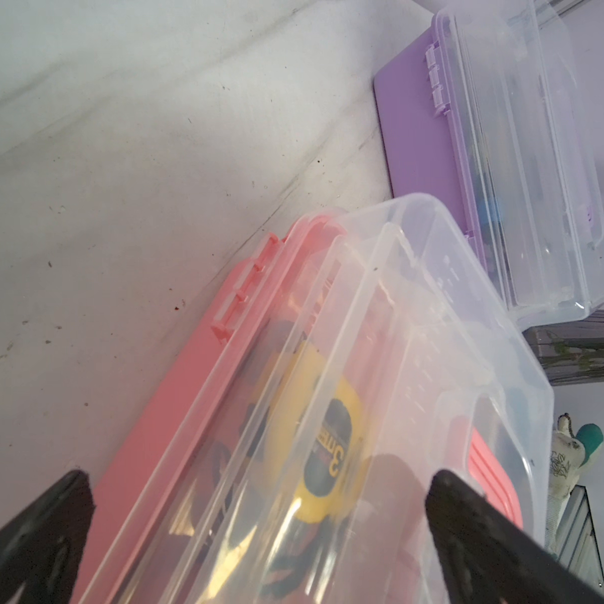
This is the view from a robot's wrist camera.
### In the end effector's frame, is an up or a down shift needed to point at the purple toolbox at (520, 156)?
Up

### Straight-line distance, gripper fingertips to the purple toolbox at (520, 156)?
Approx. 0.325m

